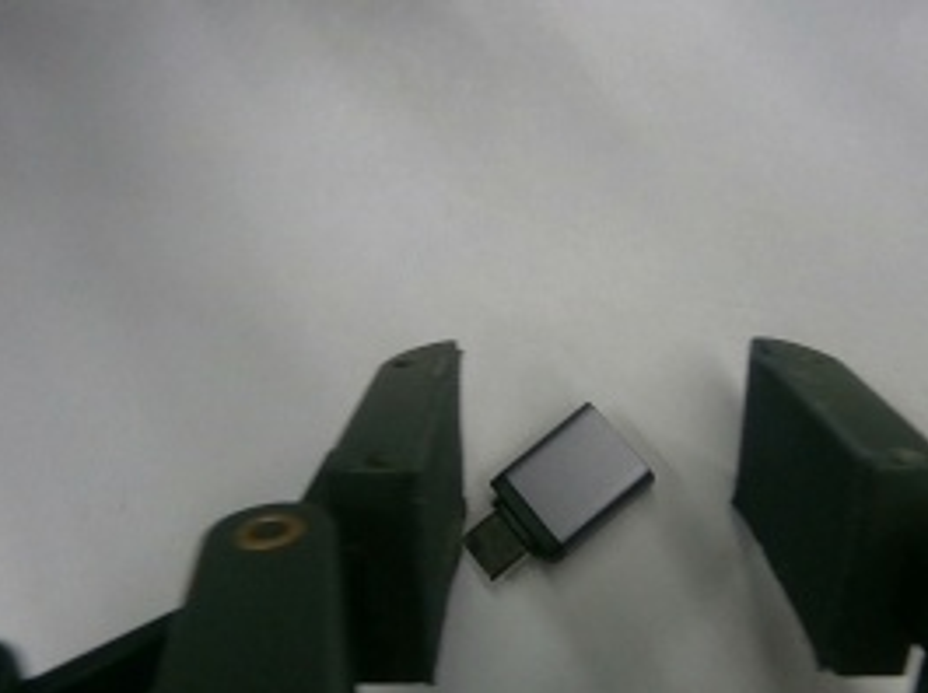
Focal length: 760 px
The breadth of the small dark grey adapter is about 14 mm.
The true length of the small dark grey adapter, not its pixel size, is 27 mm.
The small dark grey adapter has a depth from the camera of 105 mm.
